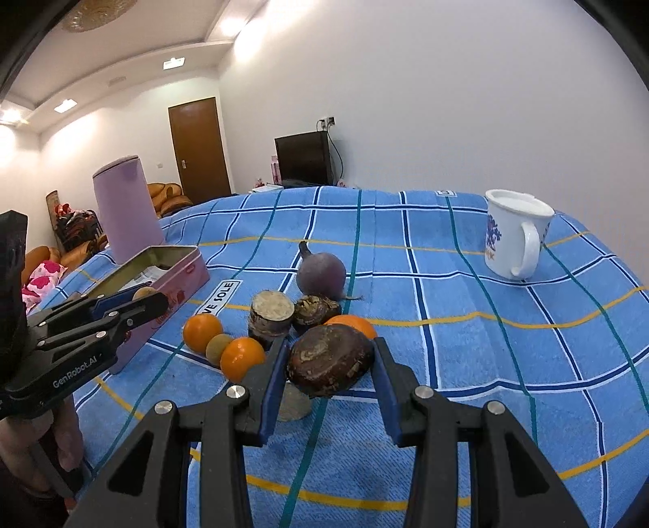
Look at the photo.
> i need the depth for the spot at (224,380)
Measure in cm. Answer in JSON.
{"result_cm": 18.0}
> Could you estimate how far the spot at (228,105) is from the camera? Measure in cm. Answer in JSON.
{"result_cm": 307.7}
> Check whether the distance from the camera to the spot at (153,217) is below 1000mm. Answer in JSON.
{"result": true}
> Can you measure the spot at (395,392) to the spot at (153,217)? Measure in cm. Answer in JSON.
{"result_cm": 57.5}
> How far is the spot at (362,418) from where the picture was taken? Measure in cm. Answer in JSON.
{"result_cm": 14.6}
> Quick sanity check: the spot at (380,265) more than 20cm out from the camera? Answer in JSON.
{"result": true}
